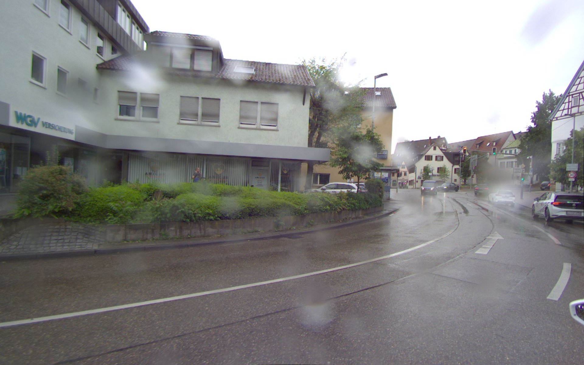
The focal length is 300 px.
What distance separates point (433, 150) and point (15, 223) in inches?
3223

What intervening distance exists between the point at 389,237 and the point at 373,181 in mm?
8569

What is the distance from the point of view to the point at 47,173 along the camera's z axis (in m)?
7.17

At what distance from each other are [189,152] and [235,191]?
7050mm

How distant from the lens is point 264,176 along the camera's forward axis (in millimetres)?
17849

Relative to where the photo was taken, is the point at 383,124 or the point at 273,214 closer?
the point at 273,214

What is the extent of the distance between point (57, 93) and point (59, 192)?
8214 mm

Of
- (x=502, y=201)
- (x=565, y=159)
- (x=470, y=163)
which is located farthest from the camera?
(x=470, y=163)

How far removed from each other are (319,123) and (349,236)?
34.9 feet

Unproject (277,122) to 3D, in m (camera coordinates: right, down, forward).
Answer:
(-0.95, -3.42, 17.12)

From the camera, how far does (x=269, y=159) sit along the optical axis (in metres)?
17.2

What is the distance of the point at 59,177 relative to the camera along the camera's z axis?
24.4ft

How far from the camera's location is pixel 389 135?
29.0m

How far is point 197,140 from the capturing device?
1575cm

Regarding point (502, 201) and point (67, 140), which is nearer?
point (67, 140)

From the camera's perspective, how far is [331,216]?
41.1ft

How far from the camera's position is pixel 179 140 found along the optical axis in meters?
15.7

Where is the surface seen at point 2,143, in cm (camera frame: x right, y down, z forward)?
(-1204, -164, 1236)

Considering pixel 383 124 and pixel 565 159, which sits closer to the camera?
pixel 383 124

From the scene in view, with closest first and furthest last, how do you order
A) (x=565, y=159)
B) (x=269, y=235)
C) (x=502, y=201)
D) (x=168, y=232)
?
1. (x=168, y=232)
2. (x=269, y=235)
3. (x=502, y=201)
4. (x=565, y=159)

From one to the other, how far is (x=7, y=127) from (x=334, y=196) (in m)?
12.1

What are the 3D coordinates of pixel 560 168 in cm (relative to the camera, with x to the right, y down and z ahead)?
(2951, -167, 3315)

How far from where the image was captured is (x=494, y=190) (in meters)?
28.6
